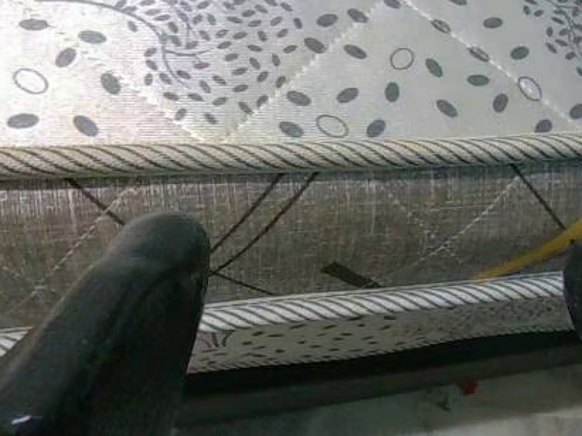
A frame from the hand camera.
0.09 m: is the spot at (395, 23) farther than that from the camera? Answer: yep
0.09 m: is the spot at (316, 183) farther than that from the camera? Answer: yep
0.5 m: is the spot at (245, 255) farther than that from the camera? Answer: nope
0.12 m: is the spot at (138, 245) farther than that from the camera? Answer: nope
